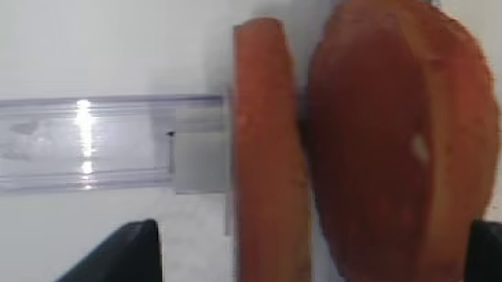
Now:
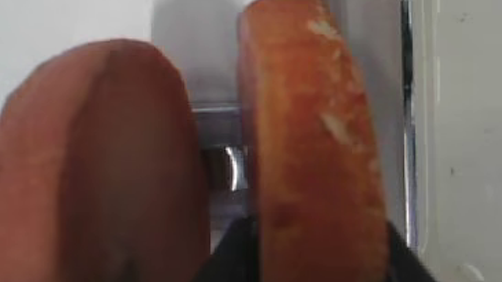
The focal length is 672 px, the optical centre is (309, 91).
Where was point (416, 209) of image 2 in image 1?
hidden
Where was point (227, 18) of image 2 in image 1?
[301, 28]
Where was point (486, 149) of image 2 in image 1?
hidden
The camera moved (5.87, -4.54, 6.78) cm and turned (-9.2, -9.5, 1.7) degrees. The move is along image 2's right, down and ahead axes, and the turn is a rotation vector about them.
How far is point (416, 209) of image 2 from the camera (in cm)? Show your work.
Match in image 1: hidden, so can't triangulate
Depth by eye ≈ 19.1 cm
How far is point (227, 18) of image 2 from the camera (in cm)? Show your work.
Match in image 1: (301, 28)
Lens distortion: small
Without the rotation = (301, 28) rotated by (9.2, 9.5, -1.7) degrees = (411, -87)
Parallax in x = 411 - 227 = 184 px
Pixels from centre = 411 - 309 = 102 px
Depth = (focal length · move right - pixels from centre · move ahead) / parallax = (672 · 5.87 - 102 · 6.78) / 184 = (3944.64 - 691.56) / 184 = 3253.08 / 184 = 17.7 cm
